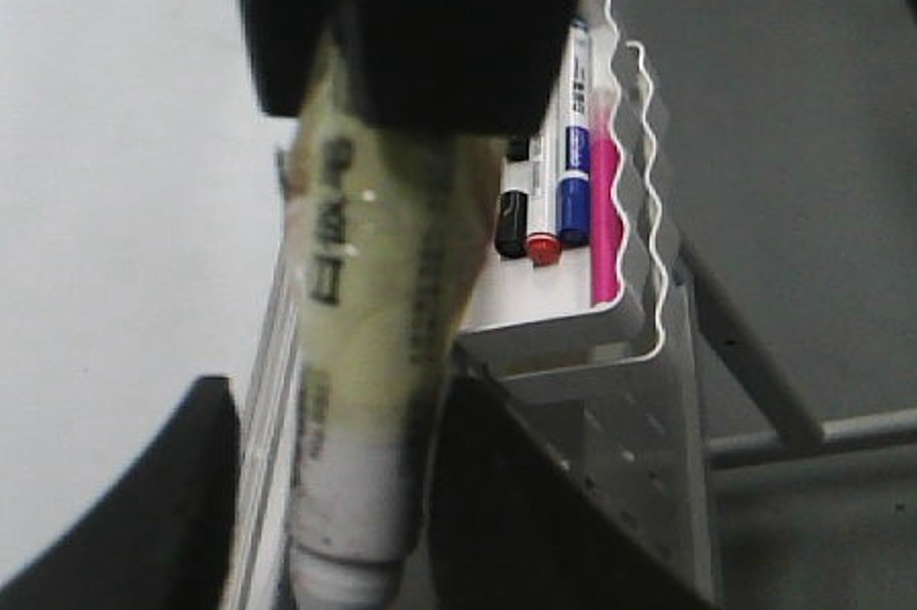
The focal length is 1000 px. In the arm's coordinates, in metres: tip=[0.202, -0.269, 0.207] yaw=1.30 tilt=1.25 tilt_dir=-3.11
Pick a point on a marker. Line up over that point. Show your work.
Marker: pixel (368, 329)
Going straight down, the gripper lands at: (332, 449)
Error right in the image ≈ 0.016 m
Error up in the image ≈ 0.002 m
Image right, in the arm's axes = (cos(yaw), sin(yaw)) = (cos(1.30), sin(1.30)) = (0.267, 0.964)
Image up, in the arm's axes = (-sin(yaw), cos(yaw)) = (-0.964, 0.267)
Move = error right · image right + error up · image up = 0.016 · (0.267, 0.964) + 0.002 · (-0.964, 0.267) = (0.002, 0.016) m
Goal = tip + move = (0.202, -0.269) + (0.002, 0.016) = (0.204, -0.253) m
Distance to move = √(0.002² + 0.016²) = 0.016 m
Lined up to begin with (within 0.02 m)? 0.016 < 0.02, so yes
